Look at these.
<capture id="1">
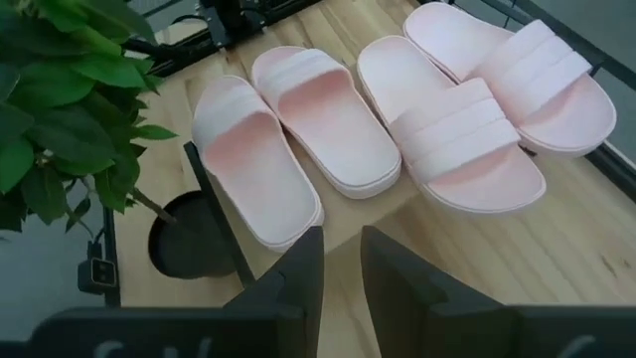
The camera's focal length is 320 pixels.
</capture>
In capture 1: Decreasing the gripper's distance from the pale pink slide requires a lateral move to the right.
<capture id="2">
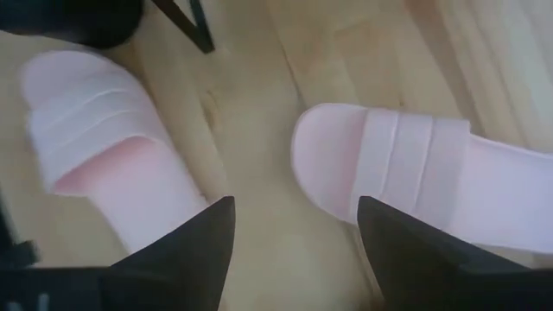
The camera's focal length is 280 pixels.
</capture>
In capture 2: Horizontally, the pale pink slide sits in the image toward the left.
